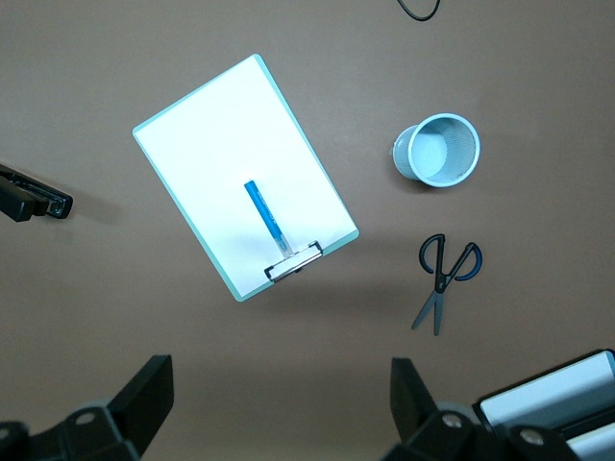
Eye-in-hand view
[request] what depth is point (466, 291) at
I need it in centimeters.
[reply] about 58.5 cm
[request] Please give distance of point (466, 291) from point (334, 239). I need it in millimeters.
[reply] about 225 mm
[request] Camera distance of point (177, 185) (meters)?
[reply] about 0.565 m
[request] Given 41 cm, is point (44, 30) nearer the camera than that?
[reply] no
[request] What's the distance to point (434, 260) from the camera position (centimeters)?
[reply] about 57.6 cm
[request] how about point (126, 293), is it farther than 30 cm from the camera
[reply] yes
